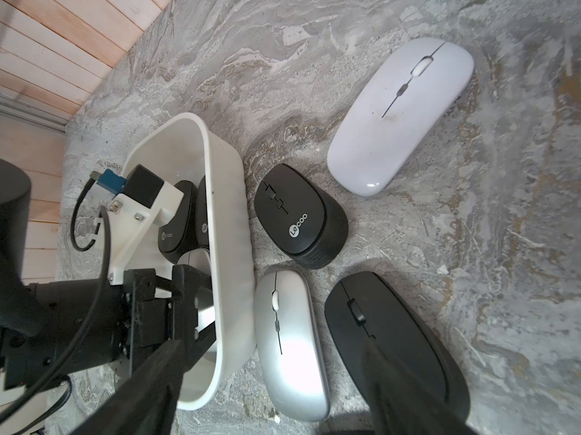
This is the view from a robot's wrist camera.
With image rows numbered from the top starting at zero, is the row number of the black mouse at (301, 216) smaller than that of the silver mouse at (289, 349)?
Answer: yes
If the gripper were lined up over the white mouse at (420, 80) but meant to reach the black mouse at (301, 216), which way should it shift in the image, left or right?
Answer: left
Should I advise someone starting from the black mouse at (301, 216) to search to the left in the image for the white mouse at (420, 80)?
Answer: no
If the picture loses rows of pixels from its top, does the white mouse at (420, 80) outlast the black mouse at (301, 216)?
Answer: no
